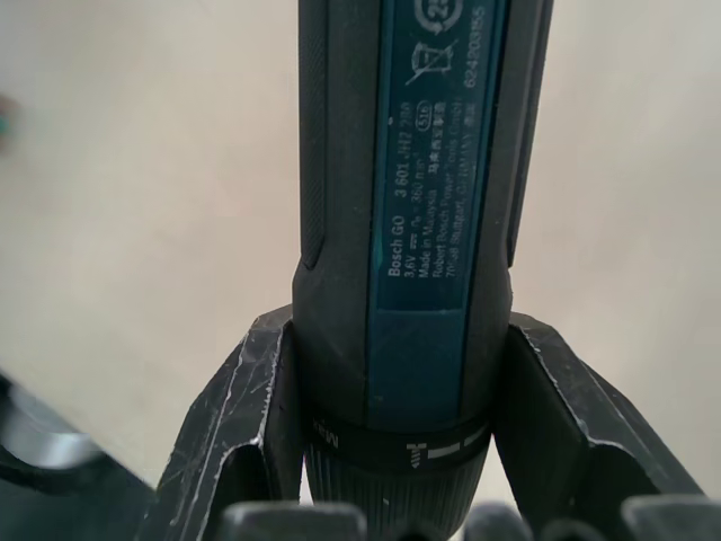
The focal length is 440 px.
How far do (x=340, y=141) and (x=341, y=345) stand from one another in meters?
0.030

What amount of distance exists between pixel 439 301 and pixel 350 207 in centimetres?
1.8

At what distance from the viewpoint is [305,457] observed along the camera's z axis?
0.281ft

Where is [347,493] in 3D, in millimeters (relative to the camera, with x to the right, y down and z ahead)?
(-3, 40, 78)

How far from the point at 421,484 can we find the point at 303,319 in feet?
0.113

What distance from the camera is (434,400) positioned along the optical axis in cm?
6.9

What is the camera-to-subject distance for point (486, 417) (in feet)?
0.254

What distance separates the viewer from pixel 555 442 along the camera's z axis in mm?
62

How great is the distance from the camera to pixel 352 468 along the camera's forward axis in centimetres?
7.6

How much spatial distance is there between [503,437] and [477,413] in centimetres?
1.1

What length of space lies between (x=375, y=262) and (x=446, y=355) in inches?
0.72

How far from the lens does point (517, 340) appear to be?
2.94 inches

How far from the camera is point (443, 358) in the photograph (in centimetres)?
6.7

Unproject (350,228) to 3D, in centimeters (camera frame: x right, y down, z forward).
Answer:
(-0.2, -0.5, 6.2)

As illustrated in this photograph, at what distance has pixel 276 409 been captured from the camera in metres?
0.063

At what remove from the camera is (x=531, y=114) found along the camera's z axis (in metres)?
0.062

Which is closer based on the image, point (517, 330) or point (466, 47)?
point (466, 47)

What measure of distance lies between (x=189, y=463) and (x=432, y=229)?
0.144 feet

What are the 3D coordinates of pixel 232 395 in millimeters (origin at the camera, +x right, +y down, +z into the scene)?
(-19, 18, 63)
